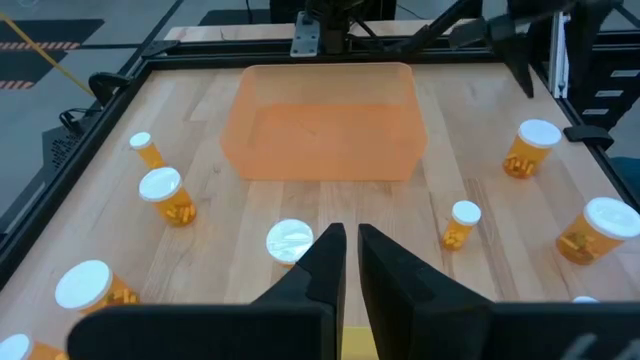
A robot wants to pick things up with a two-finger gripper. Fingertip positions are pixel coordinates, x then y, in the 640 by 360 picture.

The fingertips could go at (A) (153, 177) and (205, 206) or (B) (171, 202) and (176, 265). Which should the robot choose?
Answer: A

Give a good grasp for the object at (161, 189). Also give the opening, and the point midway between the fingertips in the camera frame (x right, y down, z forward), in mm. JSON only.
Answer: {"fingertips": [[143, 215], [195, 184]], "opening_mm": 67, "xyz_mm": [-179, 19, 379]}

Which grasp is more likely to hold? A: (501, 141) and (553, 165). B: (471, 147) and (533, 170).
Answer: A

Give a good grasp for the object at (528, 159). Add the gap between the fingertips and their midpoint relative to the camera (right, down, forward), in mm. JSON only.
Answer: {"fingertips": [[497, 141], [559, 166]], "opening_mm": 73, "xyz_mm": [254, -37, 398]}

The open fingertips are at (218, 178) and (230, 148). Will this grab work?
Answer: No

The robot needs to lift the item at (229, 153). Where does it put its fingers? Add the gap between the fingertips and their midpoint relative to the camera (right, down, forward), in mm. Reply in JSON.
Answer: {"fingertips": [[397, 119], [425, 119]], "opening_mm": 39, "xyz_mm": [123, -89, 451]}

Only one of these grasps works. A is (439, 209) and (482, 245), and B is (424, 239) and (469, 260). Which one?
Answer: A

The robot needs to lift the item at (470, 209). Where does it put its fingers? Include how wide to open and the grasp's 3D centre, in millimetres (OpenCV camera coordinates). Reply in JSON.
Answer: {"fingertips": [[437, 217], [480, 238]], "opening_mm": 47, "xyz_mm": [144, 47, 342]}

